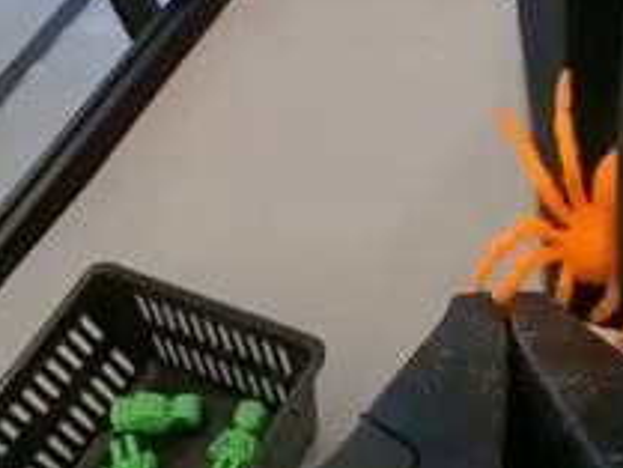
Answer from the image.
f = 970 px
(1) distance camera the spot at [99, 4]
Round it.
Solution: 212 cm
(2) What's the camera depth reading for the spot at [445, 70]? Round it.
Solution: 46 cm
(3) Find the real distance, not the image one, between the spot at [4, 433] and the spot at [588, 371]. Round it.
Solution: 30 cm
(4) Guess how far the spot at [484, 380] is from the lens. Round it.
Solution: 8 cm
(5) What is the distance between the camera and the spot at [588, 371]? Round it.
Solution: 8 cm
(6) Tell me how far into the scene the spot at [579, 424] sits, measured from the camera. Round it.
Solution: 7 cm
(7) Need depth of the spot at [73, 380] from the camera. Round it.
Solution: 36 cm
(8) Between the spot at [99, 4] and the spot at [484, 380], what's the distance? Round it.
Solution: 216 cm
